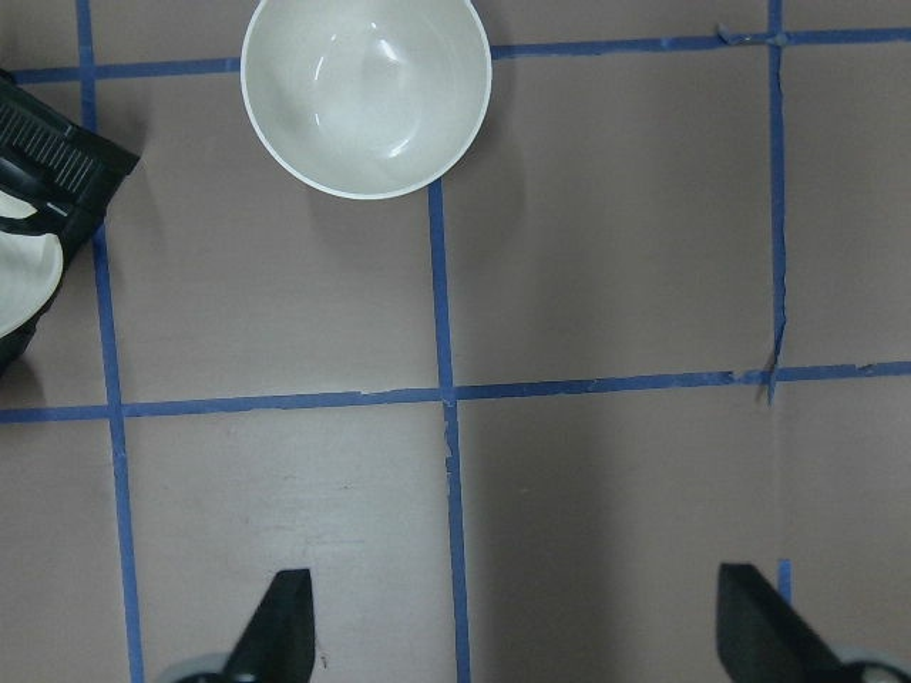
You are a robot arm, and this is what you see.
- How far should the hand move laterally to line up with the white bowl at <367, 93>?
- Left by 7.7 centimetres
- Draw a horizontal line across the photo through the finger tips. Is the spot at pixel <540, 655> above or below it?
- Below
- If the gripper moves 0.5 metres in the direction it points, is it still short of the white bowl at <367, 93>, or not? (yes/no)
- No
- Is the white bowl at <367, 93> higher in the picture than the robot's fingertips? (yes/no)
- Yes
